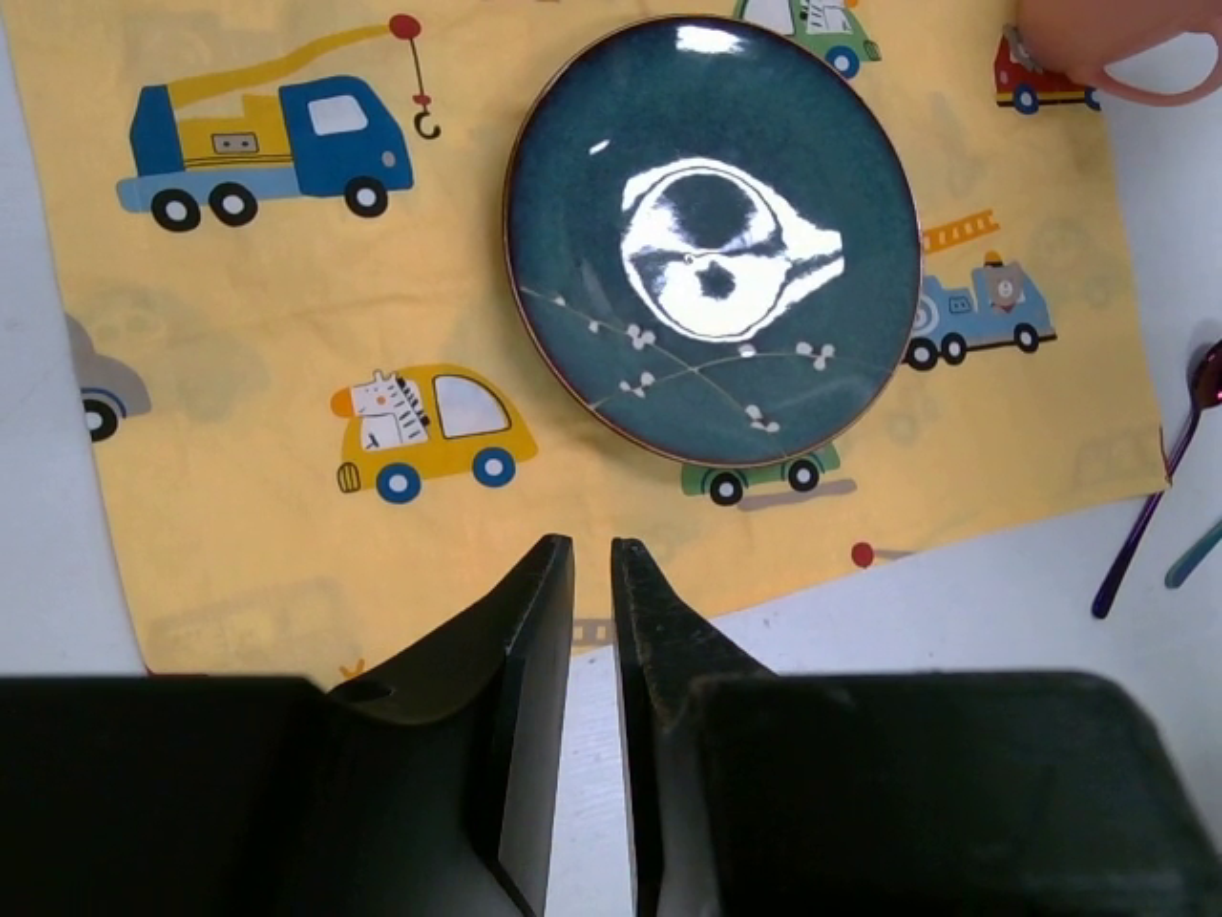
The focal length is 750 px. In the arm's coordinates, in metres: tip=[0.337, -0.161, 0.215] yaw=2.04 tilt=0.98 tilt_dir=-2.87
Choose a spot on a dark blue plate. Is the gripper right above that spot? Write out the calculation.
Dark blue plate: at (715, 237)
Where the gripper would land: (481, 533)
Gap right in the image ≈ 0.112 m
Gap up in the image ≈ 0.144 m
Image right, in the arm's axes = (cos(yaw), sin(yaw)) = (cos(2.04), sin(2.04)) = (-0.452, 0.892)
Image up, in the arm's axes = (-sin(yaw), cos(yaw)) = (-0.892, -0.452)
Move = gap right · image right + gap up · image up = 0.112 · (-0.452, 0.892) + 0.144 · (-0.892, -0.452) = (-0.179, 0.035) m
Goal = tip + move = (0.337, -0.161) + (-0.179, 0.035) = (0.158, -0.126) m
Length of the move = √((-0.179)² + 0.035²) = 0.182 m
Lined up (within 0.02 m)? 0.182 ≥ 0.02, so no
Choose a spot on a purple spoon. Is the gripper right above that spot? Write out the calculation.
Purple spoon: at (1100, 602)
Where the gripper would land: (481, 533)
Gap right in the image ≈ 0.370 m
Gap up in the image ≈ -0.046 m
Image right, in the arm's axes = (cos(yaw), sin(yaw)) = (cos(2.04), sin(2.04)) = (-0.452, 0.892)
Image up, in the arm's axes = (-sin(yaw), cos(yaw)) = (-0.892, -0.452)
Move = gap right · image right + gap up · image up = 0.370 · (-0.452, 0.892) + (-0.046) · (-0.892, -0.452) = (-0.126, 0.351) m
Goal = tip + move = (0.337, -0.161) + (-0.126, 0.351) = (0.211, 0.190) m
Length of the move = √((-0.126)² + 0.351²) = 0.373 m
Lined up (within 0.02 m)? 0.373 ≥ 0.02, so no
